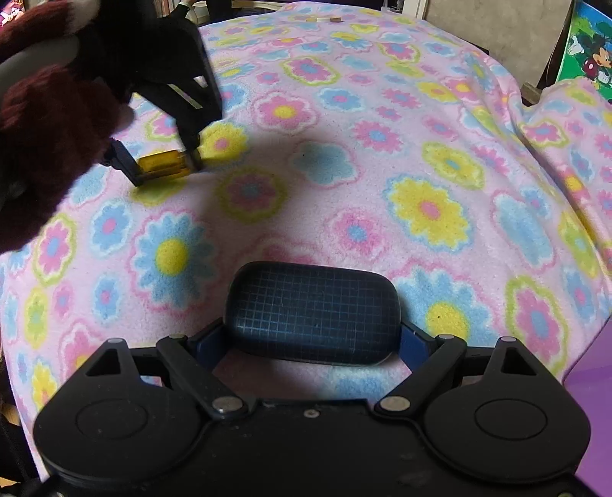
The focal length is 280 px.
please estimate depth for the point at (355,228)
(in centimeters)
Its depth is about 18.4 cm.
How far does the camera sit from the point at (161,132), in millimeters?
Depth: 251 mm.
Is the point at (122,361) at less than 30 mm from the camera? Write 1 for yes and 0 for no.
0
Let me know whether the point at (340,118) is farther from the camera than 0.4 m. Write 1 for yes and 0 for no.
0
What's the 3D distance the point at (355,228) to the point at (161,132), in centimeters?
Approximately 22.7 cm.
